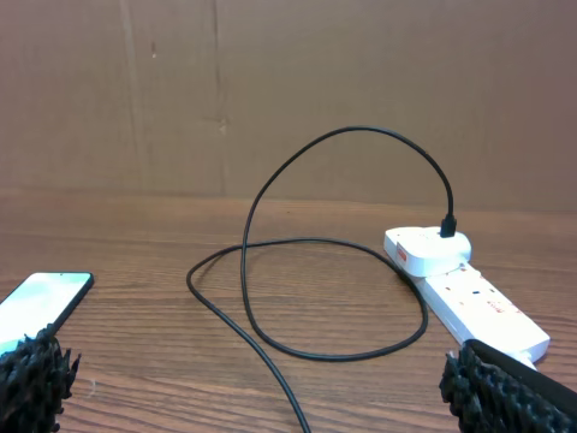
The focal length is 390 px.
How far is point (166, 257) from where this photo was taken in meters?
0.476

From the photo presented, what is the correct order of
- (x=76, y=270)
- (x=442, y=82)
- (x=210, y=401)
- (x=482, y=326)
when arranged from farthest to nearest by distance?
(x=442, y=82) > (x=76, y=270) > (x=482, y=326) > (x=210, y=401)

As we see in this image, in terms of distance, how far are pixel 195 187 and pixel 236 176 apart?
75mm

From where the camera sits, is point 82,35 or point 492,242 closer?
point 492,242

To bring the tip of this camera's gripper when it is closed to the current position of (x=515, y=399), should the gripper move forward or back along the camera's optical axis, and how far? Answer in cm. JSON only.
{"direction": "back", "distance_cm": 1.8}

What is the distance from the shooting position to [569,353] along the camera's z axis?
0.341m

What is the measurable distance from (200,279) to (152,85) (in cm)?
33.2

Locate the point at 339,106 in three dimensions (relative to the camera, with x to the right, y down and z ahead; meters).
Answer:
(0.074, -0.160, 0.573)

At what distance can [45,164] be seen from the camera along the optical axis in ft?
2.168

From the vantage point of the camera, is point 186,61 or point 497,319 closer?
point 497,319

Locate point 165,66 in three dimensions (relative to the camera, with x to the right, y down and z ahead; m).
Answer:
(-0.185, -0.225, 0.575)

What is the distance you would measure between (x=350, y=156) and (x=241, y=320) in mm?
327

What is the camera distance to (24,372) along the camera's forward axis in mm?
73

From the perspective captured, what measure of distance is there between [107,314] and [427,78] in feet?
1.635

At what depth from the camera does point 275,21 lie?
53.5cm

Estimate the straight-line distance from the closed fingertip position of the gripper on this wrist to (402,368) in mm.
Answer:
266

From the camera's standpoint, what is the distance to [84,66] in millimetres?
587

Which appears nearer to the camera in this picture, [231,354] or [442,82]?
[231,354]

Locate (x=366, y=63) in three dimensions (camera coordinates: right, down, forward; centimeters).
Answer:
(10.7, -21.3, 54.6)

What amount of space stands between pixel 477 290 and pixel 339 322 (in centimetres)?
13.2

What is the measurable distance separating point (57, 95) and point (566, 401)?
2.376ft

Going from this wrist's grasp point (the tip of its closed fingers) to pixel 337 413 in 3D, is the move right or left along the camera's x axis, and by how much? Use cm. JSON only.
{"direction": "right", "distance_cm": 4.0}

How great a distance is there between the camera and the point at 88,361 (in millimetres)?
325

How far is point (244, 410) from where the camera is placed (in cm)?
28.7

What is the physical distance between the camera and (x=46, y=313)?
14.38 inches

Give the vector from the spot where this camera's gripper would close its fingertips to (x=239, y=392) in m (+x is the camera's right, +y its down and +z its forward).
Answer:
(-0.033, 0.102, 0.206)

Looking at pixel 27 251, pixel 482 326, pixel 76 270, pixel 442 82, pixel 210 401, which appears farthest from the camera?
pixel 442 82
